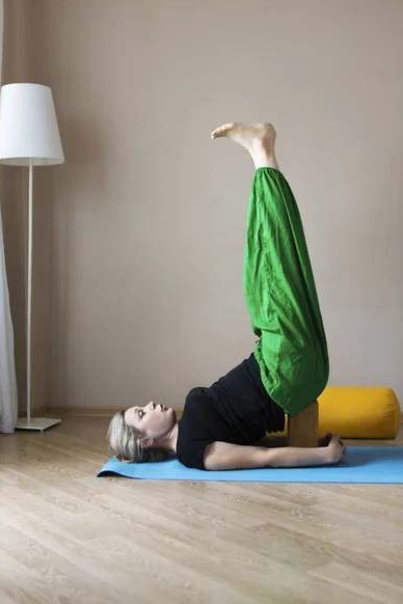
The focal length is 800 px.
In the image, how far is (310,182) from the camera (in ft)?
14.9

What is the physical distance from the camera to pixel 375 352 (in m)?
4.52

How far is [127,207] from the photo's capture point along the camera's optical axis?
465 centimetres

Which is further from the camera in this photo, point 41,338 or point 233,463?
point 41,338

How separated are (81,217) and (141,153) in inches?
20.2

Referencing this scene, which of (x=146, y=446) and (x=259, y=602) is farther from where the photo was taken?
(x=146, y=446)

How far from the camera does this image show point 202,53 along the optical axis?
4584mm

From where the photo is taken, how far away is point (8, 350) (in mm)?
4132

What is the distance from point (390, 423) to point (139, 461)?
4.19 feet

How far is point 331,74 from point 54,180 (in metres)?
1.71

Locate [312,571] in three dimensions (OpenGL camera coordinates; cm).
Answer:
(28, -68, -201)

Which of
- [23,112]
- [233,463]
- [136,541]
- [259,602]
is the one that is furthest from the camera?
[23,112]

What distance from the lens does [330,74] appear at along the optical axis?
4507 millimetres

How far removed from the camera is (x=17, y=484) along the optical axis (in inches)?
118

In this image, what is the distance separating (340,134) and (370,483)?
7.34 ft

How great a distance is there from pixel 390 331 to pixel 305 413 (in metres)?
1.42

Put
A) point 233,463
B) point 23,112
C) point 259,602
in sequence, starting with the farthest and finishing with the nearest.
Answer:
point 23,112 > point 233,463 > point 259,602

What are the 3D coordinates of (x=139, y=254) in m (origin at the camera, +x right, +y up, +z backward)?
(-0.36, 0.27, -4.65)

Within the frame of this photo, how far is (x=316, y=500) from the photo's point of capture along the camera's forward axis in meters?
2.73

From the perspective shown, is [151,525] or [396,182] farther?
[396,182]

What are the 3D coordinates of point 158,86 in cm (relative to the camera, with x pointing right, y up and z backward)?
(-25, 124, -462)

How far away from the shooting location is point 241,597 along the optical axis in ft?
6.07

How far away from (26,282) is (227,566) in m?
2.79
